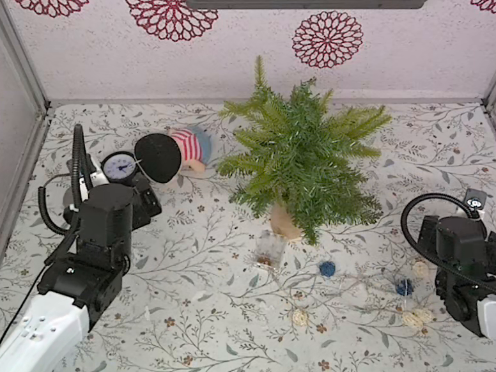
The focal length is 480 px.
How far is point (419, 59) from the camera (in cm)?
119.2
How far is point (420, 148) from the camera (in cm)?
115.1
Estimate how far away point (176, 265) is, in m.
0.95
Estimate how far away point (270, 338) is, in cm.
86.1
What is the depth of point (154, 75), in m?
1.21
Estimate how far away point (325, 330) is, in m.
0.87
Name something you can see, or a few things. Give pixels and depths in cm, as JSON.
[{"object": "small green christmas tree", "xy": [302, 156], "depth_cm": 75.8}]
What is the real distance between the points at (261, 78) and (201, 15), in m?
0.36
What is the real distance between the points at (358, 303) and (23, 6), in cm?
95.0
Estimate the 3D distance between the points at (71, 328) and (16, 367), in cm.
7.0
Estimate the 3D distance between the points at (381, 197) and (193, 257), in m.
0.43
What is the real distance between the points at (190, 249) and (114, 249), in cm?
38.1
